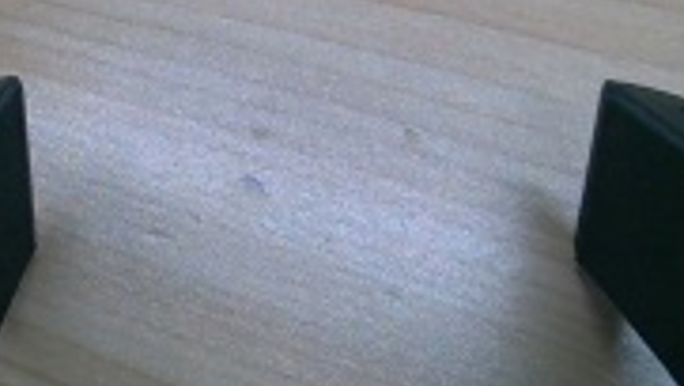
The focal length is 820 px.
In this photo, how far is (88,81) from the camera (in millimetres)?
110

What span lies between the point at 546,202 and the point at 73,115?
0.208 ft

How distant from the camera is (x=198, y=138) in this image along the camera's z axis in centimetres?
10.8

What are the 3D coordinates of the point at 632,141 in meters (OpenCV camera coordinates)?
(0.028, -0.005, 0.085)

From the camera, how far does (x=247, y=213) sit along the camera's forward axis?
0.105m

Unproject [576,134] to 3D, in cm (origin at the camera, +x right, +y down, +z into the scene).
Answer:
(3.1, -0.8, 11.5)

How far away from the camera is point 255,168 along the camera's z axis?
0.108 m

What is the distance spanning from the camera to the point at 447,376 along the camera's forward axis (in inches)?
3.95

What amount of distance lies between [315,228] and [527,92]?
1.42 inches

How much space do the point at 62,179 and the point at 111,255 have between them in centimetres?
1.3

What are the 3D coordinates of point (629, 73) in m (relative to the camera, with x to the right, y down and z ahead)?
(0.040, -0.017, 0.120)

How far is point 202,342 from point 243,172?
0.074 feet

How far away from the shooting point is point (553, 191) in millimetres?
111

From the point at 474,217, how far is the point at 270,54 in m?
0.035

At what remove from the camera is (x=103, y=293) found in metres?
0.099

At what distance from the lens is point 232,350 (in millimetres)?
98

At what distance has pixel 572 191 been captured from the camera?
112 mm

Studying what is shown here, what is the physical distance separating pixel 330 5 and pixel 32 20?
43 millimetres
